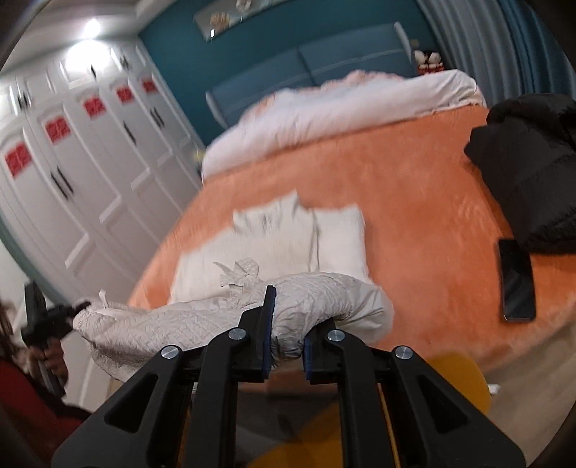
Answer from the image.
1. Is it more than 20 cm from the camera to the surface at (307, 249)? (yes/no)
Yes
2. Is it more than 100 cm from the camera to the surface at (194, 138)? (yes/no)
Yes
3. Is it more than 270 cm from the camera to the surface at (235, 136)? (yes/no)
No
